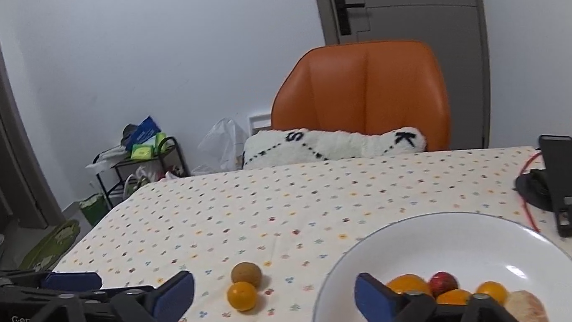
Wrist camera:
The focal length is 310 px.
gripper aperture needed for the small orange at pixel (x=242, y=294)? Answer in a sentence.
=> The breadth of the small orange at pixel (x=242, y=294) is about 2.5 cm.
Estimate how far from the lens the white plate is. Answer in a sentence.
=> The z-distance from the camera to the white plate is 21.9 cm.
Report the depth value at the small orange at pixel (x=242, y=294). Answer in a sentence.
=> The photo places the small orange at pixel (x=242, y=294) at a depth of 24.8 cm.
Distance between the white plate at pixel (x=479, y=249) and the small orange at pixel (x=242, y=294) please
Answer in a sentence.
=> distance from the white plate at pixel (x=479, y=249) to the small orange at pixel (x=242, y=294) is roughly 20.3 cm
